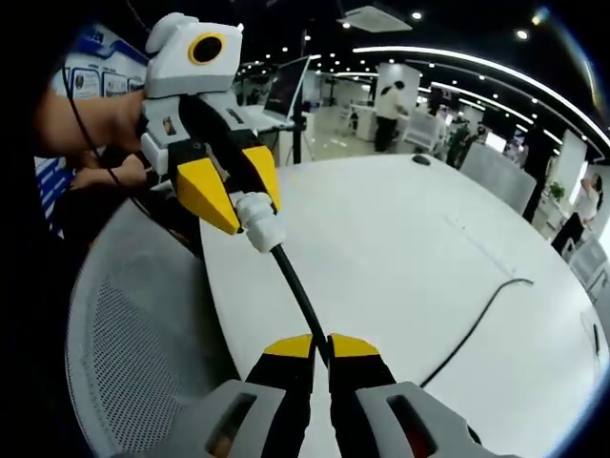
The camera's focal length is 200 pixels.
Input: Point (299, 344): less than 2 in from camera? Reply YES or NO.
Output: NO
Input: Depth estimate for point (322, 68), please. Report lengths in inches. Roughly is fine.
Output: about 171 in
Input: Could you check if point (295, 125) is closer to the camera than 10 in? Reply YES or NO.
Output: NO
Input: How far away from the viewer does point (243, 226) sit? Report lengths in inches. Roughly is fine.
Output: about 4 in
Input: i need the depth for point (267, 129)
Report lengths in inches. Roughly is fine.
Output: about 21 in
